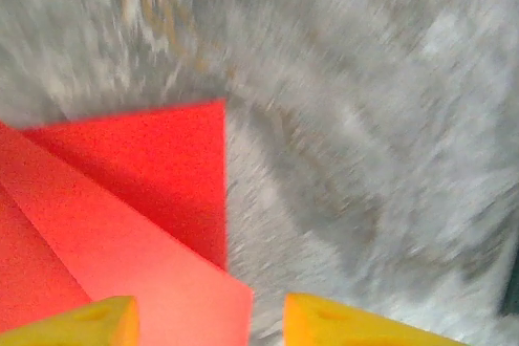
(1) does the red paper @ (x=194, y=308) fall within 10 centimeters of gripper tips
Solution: Yes.
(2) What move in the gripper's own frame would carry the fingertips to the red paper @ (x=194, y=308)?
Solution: 0.5 centimeters left, 4.3 centimeters down, 4.5 centimeters forward.
